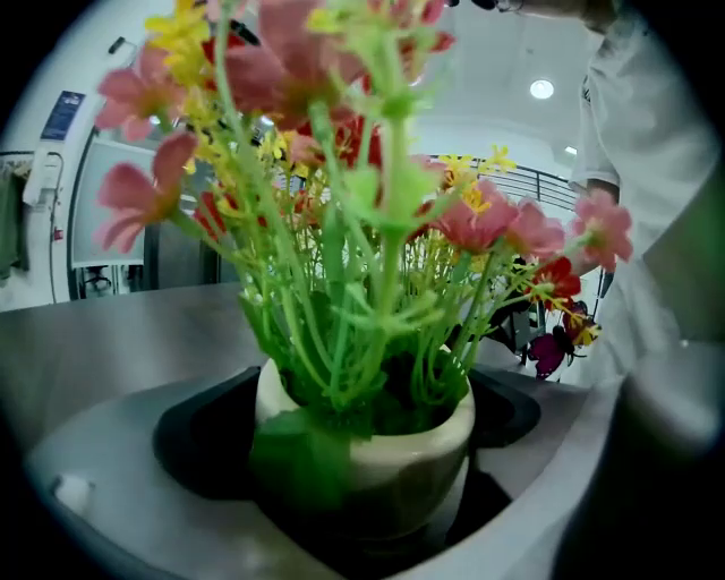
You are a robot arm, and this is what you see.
The spot at pixel [452, 138] appears at a camera distance of 3.1 m.
The actual distance between the spot at pixel [452, 138] and the spot at pixel [463, 150] is close to 0.5 m.
The range from the camera to the spot at pixel [463, 150] is 3.0 m.
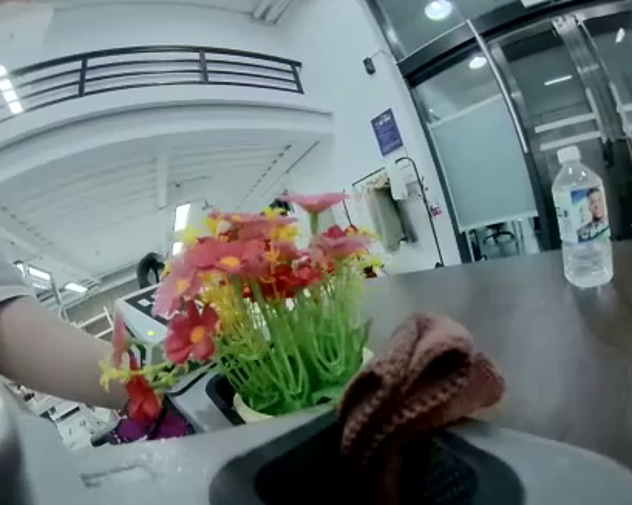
The spot at pixel [311, 128] appears at a camera distance of 2.7 m.
The actual distance between the spot at pixel [232, 164] and the spot at pixel [311, 173] is close to 1.2 m.
The range from the camera to the spot at pixel [543, 280] is 0.3 m.
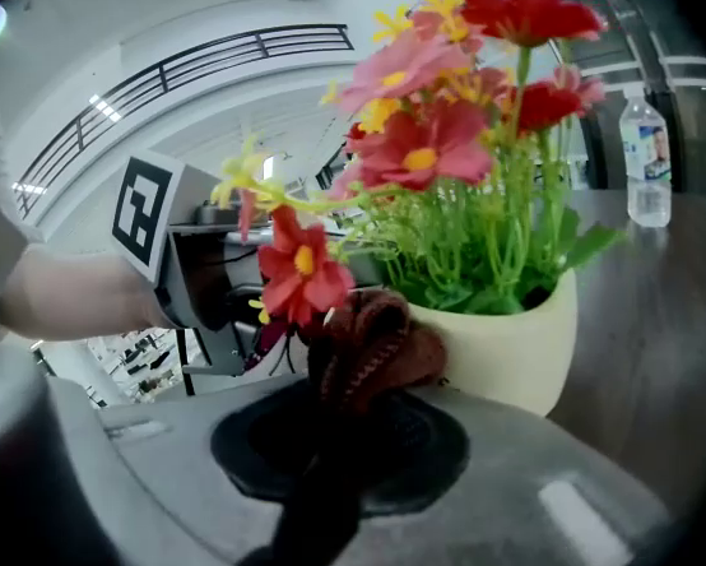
The spot at pixel [203, 119] appears at a camera distance of 1.2 m.
The actual distance between the spot at pixel [328, 130] and the spot at pixel [266, 142] is close to 1.3 m.
The range from the camera to the spot at pixel [293, 140] is 3.2 m.
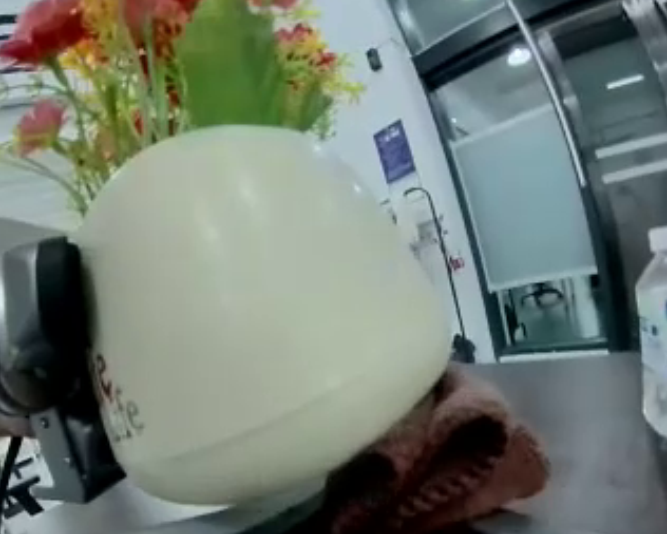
The spot at pixel [657, 378] appears at a camera distance of 0.2 m.
The actual distance between the spot at pixel [372, 161] and the spot at pixel [625, 399] is close to 2.6 m.
The range from the camera to the spot at pixel [625, 399] is 0.3 m.
